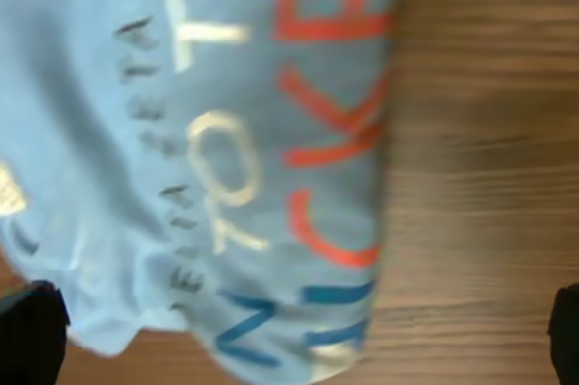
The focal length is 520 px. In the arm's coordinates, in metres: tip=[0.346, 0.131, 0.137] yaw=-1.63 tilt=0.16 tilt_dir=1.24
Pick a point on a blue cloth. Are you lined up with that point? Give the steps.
Blue cloth: at (146, 21)
Spot straight below the gripper: (349, 120)
Offset right in the picture: about -0.079 m
Offset up in the picture: about 0.029 m
Picture right, in the arm's axes = (cos(yaw), sin(yaw)) = (cos(-1.63), sin(-1.63)) = (-0.059, -0.998)
Picture up, in the arm's axes = (-sin(yaw), cos(yaw)) = (0.998, -0.059)
Move = offset right * picture right + offset up * picture up = -0.079 * (-0.059, -0.998) + 0.029 * (0.998, -0.059) = (0.034, 0.077) m
Target = tip + move = (0.346, 0.131) + (0.034, 0.077) = (0.380, 0.208) m
Distance to move = sqrt(0.034^2 + 0.077^2) = 0.084 m
Lined up (within 0.02 m)? 0.084 >= 0.02, so no
